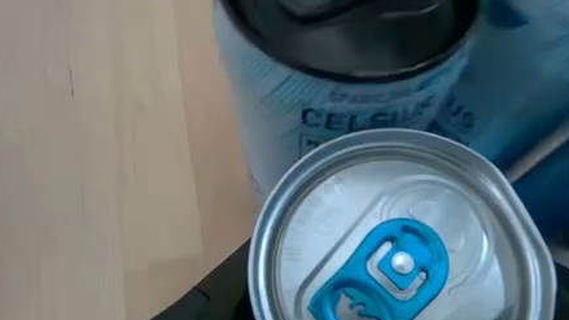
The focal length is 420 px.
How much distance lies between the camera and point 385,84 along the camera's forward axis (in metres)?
0.077

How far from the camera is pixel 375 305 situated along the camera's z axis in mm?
67

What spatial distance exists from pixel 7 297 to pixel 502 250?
275 mm

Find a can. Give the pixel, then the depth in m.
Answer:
[402, 277], 0.067 m

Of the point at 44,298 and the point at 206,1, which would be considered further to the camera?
the point at 206,1

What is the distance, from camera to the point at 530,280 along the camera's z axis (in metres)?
0.066

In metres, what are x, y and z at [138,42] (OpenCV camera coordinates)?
(-0.107, -0.087, 0.333)

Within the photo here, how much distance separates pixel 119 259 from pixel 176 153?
0.076 m

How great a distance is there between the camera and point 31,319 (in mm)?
247

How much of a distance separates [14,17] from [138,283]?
0.744ft

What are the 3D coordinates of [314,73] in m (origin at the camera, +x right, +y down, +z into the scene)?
(0.005, -0.015, 0.075)

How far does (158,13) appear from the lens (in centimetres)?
34.5

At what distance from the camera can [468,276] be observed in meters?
0.068

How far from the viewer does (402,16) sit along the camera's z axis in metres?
0.080

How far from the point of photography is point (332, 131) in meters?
0.088

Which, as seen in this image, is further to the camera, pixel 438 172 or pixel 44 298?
pixel 44 298

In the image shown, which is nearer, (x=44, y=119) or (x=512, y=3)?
(x=512, y=3)
